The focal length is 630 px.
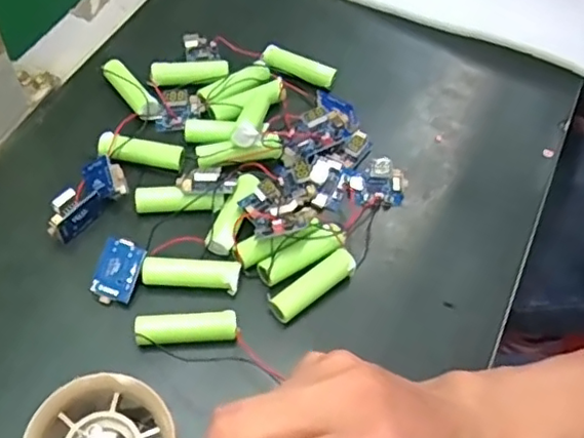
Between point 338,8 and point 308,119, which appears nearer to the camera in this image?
point 308,119

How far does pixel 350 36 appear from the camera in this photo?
0.454 m

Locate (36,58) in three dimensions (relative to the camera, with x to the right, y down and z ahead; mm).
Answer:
(-172, -108, 414)

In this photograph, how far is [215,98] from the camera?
0.389 m

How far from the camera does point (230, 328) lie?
0.311 m

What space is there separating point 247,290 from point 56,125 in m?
0.164

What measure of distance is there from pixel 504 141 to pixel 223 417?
277 millimetres

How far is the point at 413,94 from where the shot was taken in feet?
1.398

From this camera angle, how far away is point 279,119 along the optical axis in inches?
15.18

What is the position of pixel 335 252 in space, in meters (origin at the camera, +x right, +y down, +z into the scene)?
(0.023, 0.018, 0.336)

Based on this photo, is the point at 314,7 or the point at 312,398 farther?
the point at 314,7

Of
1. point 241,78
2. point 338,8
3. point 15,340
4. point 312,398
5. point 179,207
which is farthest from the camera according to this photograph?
point 338,8

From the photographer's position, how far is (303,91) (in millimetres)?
416

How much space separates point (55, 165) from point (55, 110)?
0.047m

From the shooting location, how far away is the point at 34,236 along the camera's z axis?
0.335 metres

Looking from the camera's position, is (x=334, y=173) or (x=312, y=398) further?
(x=334, y=173)

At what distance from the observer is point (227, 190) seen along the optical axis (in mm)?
343

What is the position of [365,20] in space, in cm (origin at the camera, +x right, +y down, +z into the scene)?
(5.3, -14.5, 46.3)

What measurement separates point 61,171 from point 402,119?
215 millimetres

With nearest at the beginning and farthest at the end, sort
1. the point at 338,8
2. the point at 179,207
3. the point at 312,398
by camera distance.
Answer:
1. the point at 312,398
2. the point at 179,207
3. the point at 338,8

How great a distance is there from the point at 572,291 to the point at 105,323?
417 millimetres

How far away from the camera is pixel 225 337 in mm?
311

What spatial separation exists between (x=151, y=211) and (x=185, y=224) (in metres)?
0.020
